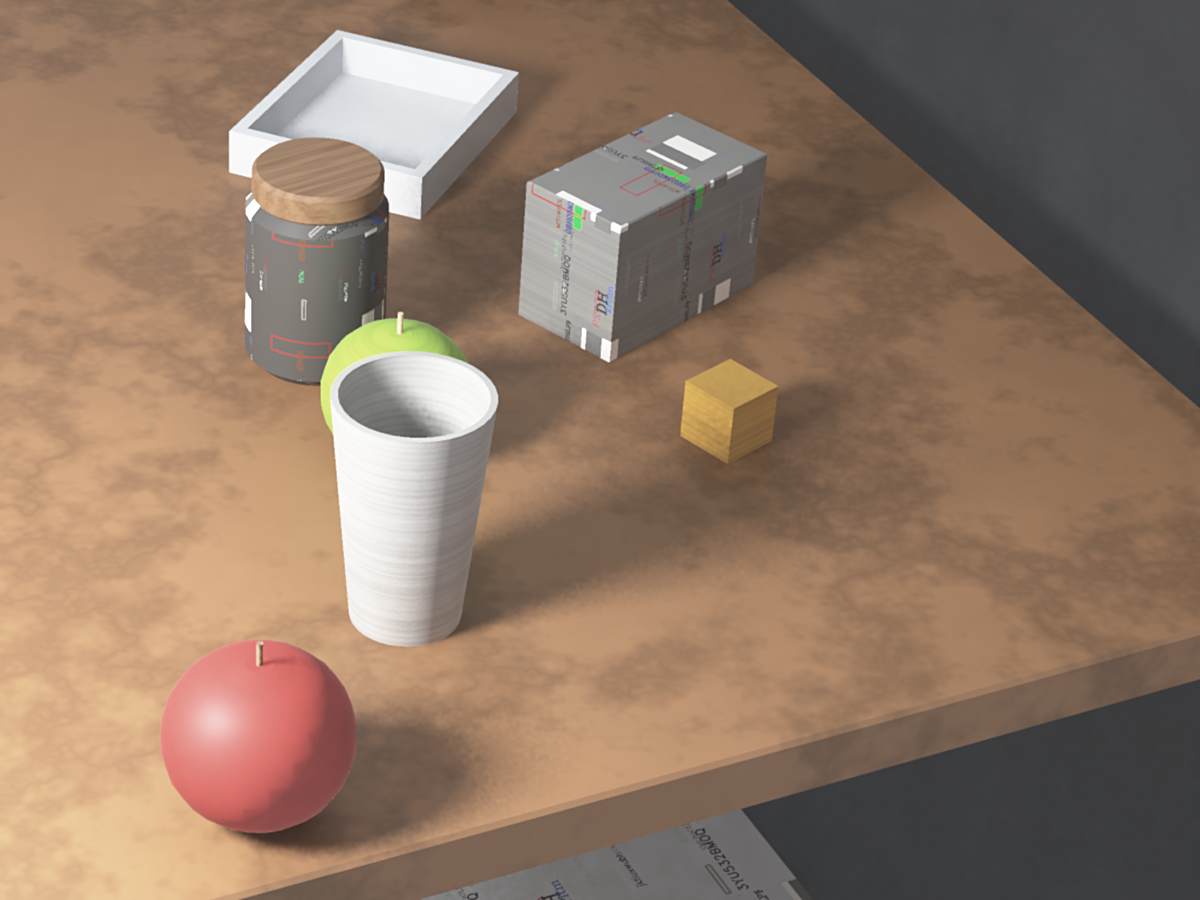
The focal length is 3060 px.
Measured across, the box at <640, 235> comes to 0.3 feet.
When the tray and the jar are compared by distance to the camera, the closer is the jar.
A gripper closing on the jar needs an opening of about 0.2 feet.
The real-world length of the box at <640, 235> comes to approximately 0.4 feet.
